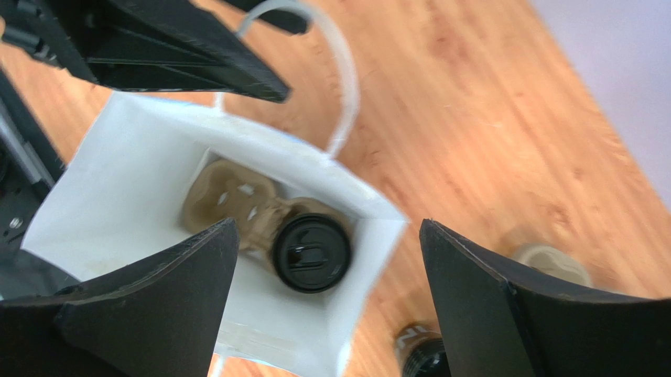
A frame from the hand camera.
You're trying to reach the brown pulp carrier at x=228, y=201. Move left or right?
left
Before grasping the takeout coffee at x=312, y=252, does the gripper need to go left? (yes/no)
yes
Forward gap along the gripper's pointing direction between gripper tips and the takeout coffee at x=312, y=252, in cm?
9.4
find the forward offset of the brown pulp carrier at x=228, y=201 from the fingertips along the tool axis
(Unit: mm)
179
